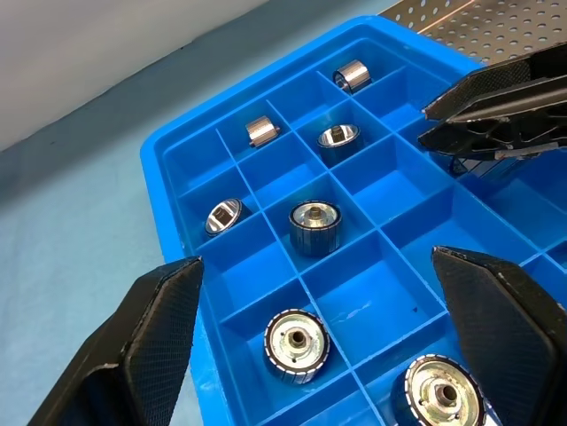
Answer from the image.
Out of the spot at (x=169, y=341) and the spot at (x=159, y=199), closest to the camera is the spot at (x=169, y=341).
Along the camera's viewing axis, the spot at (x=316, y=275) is 0.203 meters out.
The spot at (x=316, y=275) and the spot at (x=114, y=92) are 0.480 meters apart.
